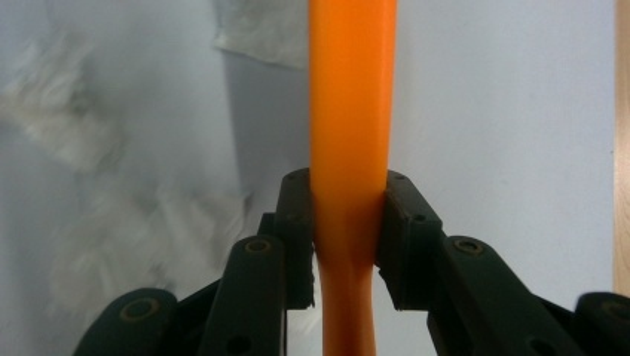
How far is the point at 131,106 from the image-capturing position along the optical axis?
0.418ft

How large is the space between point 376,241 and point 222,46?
0.334ft

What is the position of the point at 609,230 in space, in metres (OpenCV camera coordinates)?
(0.195, 0.035, 0.212)

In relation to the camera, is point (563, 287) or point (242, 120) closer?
point (242, 120)

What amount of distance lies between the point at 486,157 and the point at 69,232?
20.1 cm

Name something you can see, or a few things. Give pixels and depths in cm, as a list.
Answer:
- orange brush handle (349, 111): 8.2 cm

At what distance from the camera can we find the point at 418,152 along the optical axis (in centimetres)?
16.5

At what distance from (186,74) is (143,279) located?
0.086m

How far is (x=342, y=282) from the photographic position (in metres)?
0.093

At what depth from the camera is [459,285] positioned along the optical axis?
61 millimetres

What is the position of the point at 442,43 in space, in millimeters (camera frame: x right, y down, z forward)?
(65, -68, 164)

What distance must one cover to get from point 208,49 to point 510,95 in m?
0.160

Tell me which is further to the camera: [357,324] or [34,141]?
[34,141]

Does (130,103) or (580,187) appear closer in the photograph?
(130,103)

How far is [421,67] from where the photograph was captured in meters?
0.162

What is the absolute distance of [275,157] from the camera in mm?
145

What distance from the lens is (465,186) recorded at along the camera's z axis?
0.577 ft

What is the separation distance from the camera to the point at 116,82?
12.5 cm
